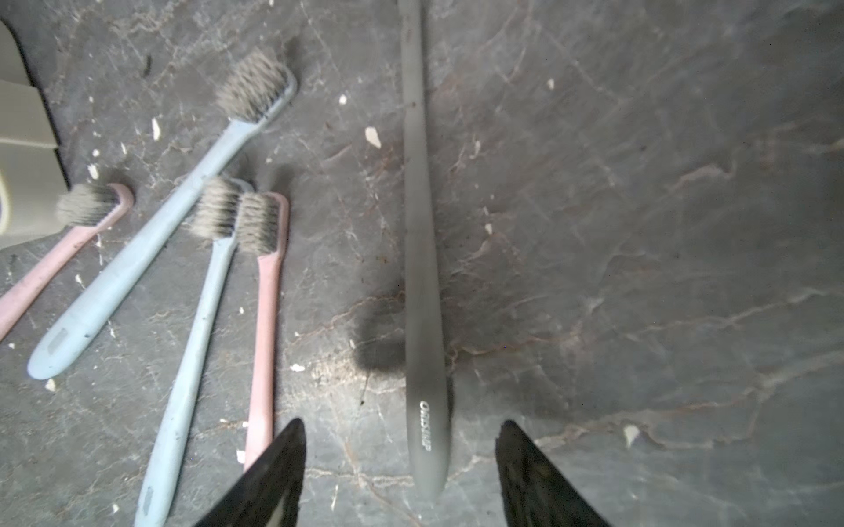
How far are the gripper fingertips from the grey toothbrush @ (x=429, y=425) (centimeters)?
around 2.2 cm

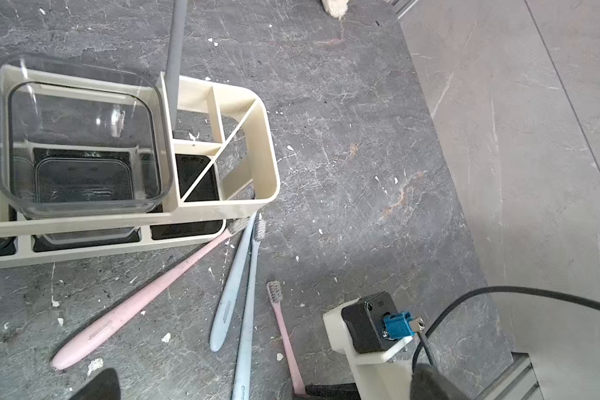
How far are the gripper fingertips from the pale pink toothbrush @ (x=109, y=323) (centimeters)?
around 17.4 cm

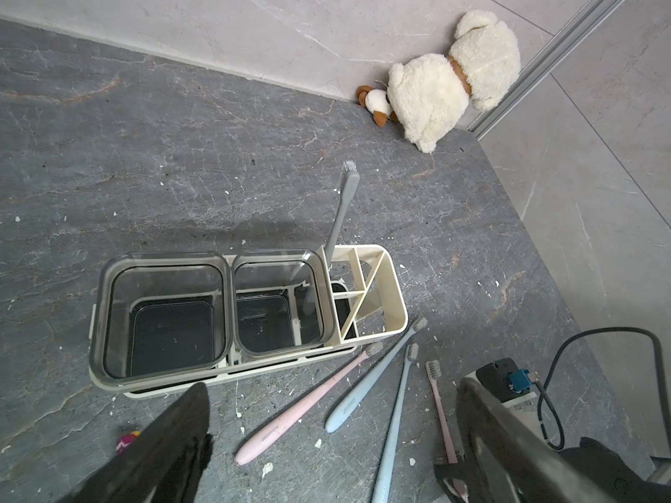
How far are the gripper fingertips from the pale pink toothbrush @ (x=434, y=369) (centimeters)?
around 32.7 cm

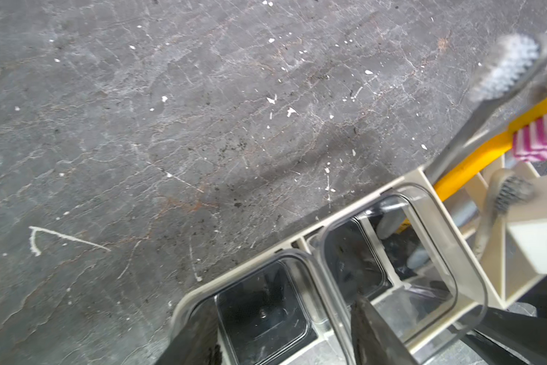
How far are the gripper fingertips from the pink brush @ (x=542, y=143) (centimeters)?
around 11.5 cm

